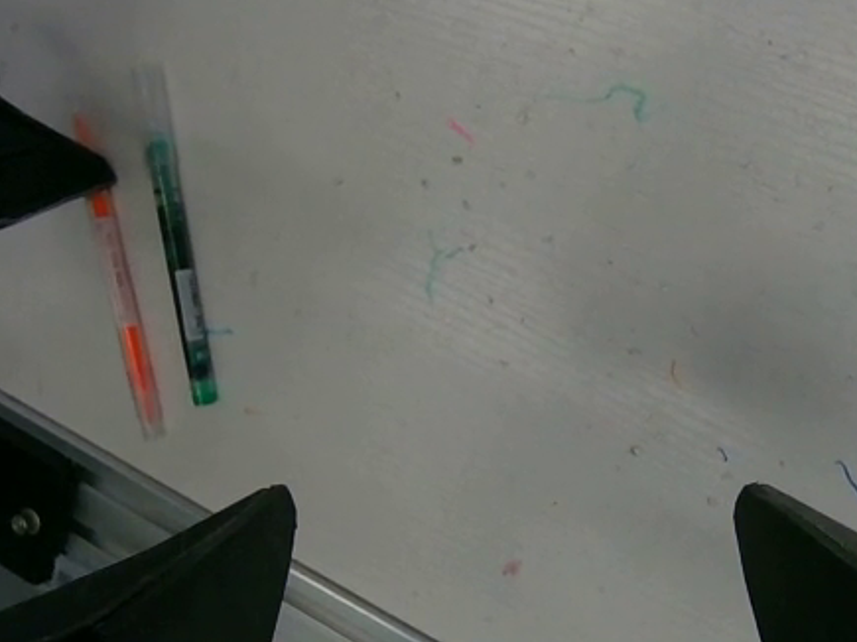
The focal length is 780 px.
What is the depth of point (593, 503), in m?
0.289
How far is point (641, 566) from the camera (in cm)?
28.8
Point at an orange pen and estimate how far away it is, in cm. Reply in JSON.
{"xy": [103, 215], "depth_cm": 34.0}
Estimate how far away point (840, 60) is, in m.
0.233
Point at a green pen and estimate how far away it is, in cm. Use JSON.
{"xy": [152, 87], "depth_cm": 31.8}
